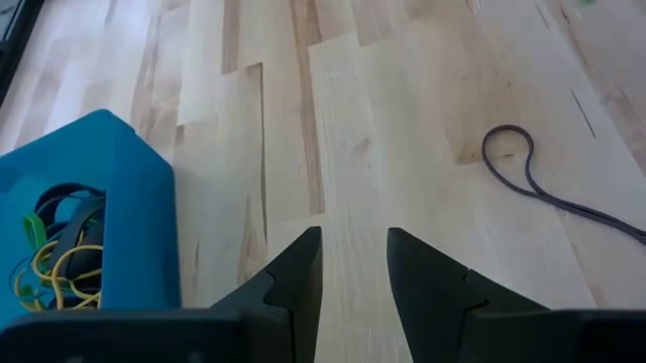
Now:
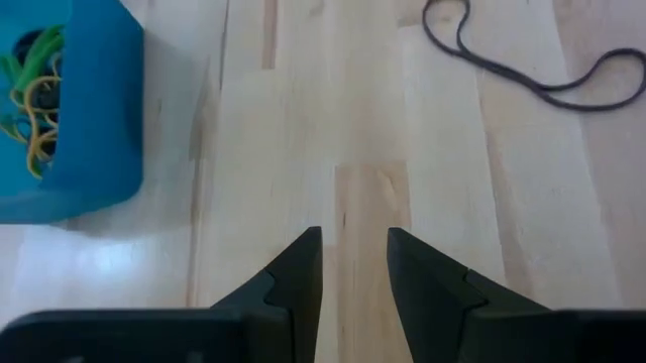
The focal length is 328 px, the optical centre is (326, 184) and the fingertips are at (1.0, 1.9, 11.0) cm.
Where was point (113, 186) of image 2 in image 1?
out of view
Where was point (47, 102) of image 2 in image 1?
[74, 269]
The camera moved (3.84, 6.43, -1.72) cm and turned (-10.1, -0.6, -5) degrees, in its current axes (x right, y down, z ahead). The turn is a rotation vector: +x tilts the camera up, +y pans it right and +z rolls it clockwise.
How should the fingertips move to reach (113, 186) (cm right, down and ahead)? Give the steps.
Same point in image 1: out of view, so can't triangulate
Depth ≈ 22.1 cm
Right of the camera ≈ -14.5 cm
Down from the camera ≈ 0.1 cm
From the fingertips = (right, down, depth) − fingertips = (-14.5, 0.1, 22.1) − (1.0, 1.9, 11.0) = (-15.5, -1.8, 11.1) cm
Between the fingers? no
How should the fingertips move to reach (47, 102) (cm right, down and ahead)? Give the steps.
Same point in image 1: (74, 269)
Lens distortion: small
Without the rotation = (74, 269) rotated by (10.1, 0.6, 5) degrees = (81, 188)
Disparity in y = 188 − 102 = 86 px
Pixels from centre = 188 − 184 = 4 px
Depth = (focal length × move down − pixels from centre × move ahead) / disparity = (328 × 6.43 − 4 × (-1.72)) / 86 = (2109.04 − (-6.88)) / 86 = 2115.92 / 86 = 24.6 cm
Right of the camera ≈ -21.1 cm
Down from the camera ≈ -6.3 cm
From the fingertips = (right, down, depth) − fingertips = (-21.1, -6.3, 24.6) − (1.0, 1.9, 11.0) = (-22.1, -8.2, 13.6) cm
Between the fingers? no
